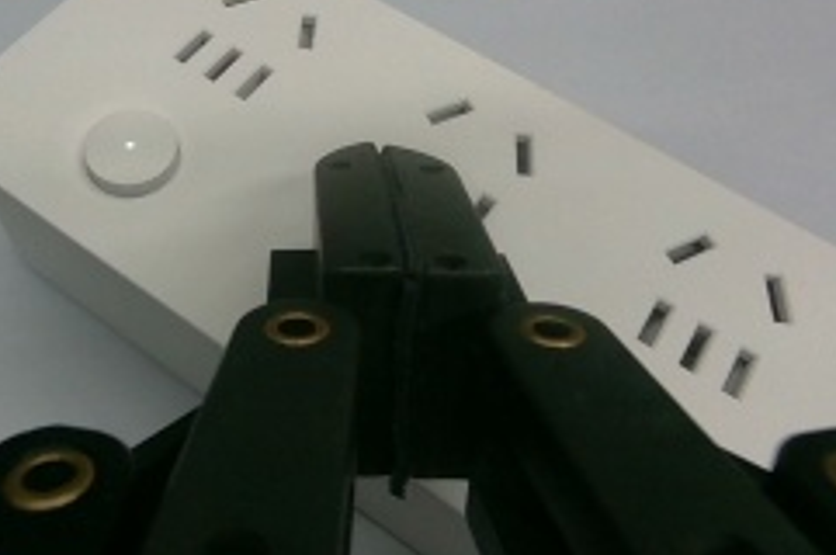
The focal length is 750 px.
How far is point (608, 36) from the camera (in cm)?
17.1
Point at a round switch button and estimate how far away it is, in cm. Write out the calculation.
Location: (130, 150)
Endpoints: (84, 154), (178, 154)
Size in pixels = 178 - 84 = 94 px
Real size ≈ 1.4 cm
Depth = focal length × real size / size in pixels = 750 × 1.4 / 94 = 11.2 cm
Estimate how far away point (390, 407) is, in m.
0.08
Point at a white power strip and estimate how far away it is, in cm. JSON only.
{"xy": [556, 209], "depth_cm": 11.1}
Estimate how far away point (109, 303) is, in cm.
12.1
